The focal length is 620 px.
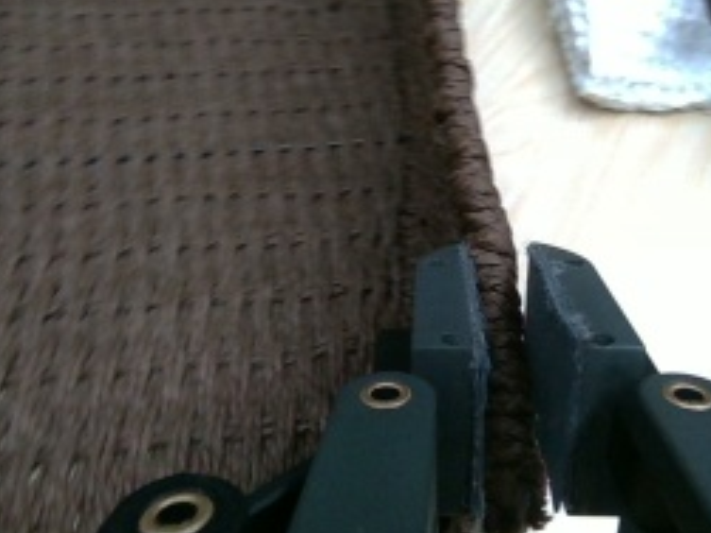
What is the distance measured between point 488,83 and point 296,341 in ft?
0.567

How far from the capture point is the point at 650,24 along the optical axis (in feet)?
0.924

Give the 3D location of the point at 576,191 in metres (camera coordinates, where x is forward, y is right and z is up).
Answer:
(0.271, 0.101, 0.034)

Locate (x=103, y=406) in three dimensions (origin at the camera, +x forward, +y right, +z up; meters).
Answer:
(0.215, -0.081, -0.046)

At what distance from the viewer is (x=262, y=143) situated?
0.919 feet

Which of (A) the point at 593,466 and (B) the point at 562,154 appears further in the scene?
(B) the point at 562,154

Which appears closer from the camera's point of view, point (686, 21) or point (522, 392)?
point (522, 392)

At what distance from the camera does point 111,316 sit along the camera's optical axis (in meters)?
0.234

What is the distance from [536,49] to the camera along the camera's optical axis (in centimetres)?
32.6

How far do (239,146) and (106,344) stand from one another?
10.1 cm

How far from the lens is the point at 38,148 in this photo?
282 mm

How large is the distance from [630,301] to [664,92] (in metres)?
0.123

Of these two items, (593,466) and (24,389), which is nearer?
(593,466)

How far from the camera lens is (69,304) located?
0.779ft

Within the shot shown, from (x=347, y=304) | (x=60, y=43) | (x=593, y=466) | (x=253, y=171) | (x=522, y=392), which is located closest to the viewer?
(x=593, y=466)

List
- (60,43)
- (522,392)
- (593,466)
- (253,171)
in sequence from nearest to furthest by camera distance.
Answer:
(593,466), (522,392), (253,171), (60,43)

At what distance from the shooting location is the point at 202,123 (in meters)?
0.287

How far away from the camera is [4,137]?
11.31 inches

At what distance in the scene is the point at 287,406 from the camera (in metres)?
0.211

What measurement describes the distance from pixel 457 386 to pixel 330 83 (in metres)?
0.244

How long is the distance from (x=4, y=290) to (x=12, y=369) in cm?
3.4

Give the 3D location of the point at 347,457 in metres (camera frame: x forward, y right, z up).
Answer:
(0.064, -0.001, -0.019)
